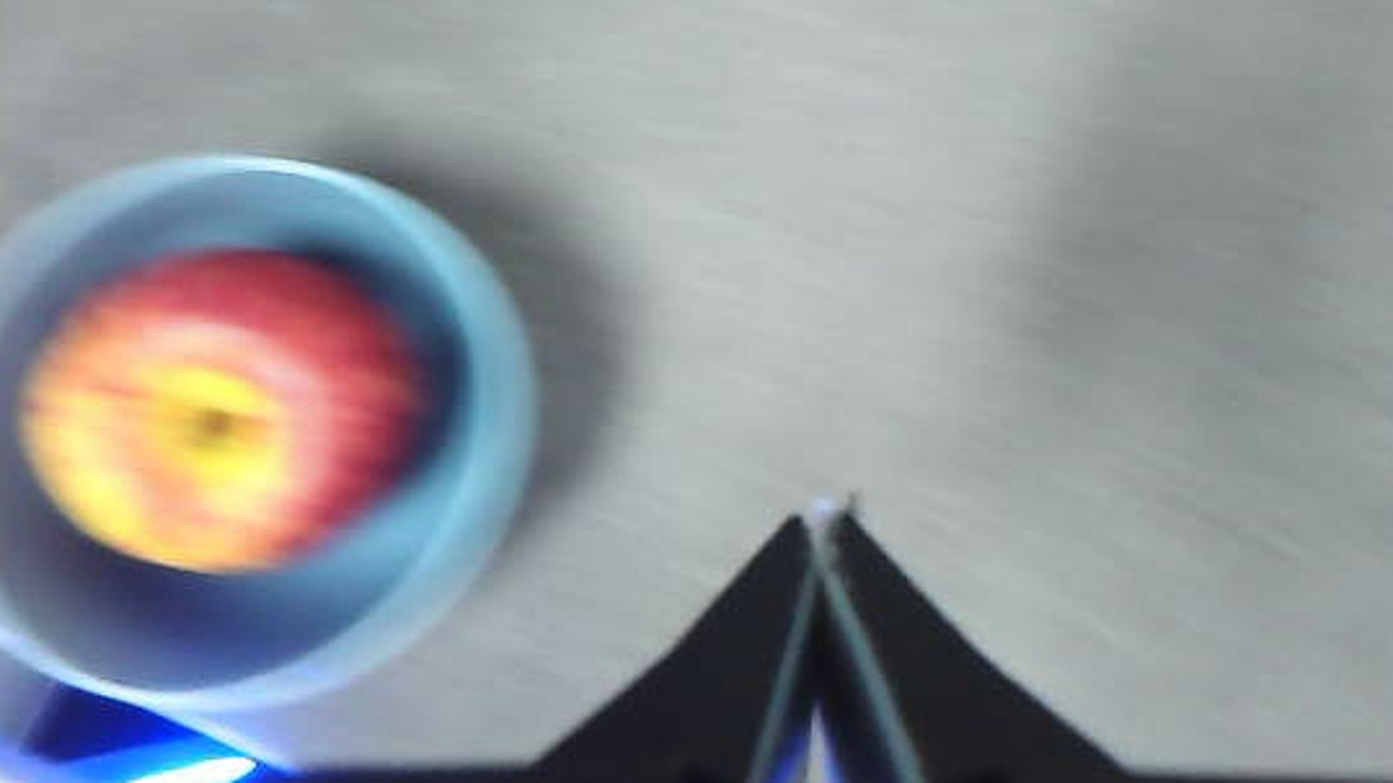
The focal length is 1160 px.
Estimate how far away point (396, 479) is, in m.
0.288
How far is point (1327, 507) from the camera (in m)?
0.338
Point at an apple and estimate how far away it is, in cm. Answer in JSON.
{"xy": [226, 401], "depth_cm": 25.0}
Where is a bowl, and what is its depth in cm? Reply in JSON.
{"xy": [151, 634], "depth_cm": 26.0}
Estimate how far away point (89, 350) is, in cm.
24.3
